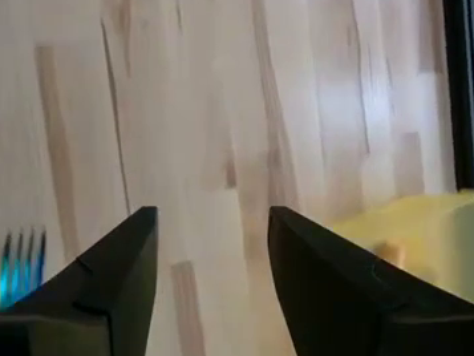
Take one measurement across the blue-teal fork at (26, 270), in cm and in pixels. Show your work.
Real size ≈ 2.4 cm
Edges: (0, 269), (42, 272)
Size in the image = sqrt((42 - 0)^2 + (272 - 269)^2) = 42 px
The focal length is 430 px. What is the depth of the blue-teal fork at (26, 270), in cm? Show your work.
Distance from the camera = focal length * real size / size in the image = 430 * 2.4 / 42 = 24.6 cm
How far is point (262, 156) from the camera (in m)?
0.336
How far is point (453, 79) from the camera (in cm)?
44.3
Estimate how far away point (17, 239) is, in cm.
25.6
